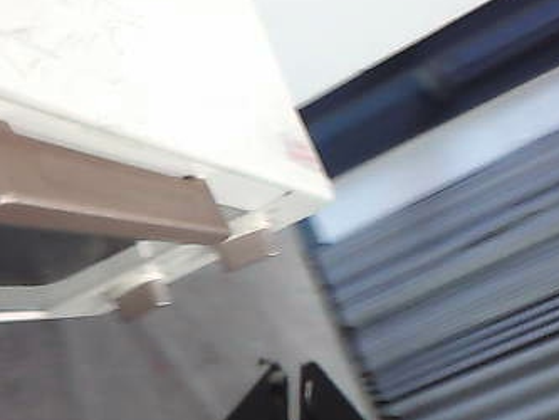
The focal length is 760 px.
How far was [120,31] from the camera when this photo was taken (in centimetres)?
26.3

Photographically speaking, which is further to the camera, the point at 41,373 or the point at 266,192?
the point at 41,373

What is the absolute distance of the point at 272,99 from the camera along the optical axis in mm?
409

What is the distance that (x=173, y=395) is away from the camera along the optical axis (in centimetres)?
59.6

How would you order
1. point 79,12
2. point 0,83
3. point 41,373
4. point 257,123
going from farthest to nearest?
point 41,373, point 257,123, point 79,12, point 0,83

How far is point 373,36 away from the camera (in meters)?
1.45

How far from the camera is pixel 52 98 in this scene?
0.21 meters

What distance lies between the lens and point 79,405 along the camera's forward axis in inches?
19.32

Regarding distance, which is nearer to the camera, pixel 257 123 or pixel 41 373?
pixel 257 123

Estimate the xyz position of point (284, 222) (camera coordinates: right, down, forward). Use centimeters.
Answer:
(0.3, 0.7, 44.3)

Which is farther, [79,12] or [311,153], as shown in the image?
[311,153]

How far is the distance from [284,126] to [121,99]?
0.17 metres

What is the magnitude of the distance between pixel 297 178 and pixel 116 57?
153 millimetres

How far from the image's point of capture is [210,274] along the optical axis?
754 millimetres

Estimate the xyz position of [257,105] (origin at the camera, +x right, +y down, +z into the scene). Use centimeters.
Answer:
(-1.1, -5.2, 37.6)

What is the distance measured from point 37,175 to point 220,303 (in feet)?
1.81

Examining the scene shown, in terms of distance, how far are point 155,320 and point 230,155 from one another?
338 millimetres

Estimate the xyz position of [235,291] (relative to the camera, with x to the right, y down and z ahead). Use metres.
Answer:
(-0.045, 0.085, 0.791)

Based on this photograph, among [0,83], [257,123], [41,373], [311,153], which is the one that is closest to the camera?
[0,83]

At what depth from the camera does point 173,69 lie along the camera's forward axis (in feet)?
0.96

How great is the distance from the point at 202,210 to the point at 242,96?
0.09 metres

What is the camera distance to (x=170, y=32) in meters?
0.31
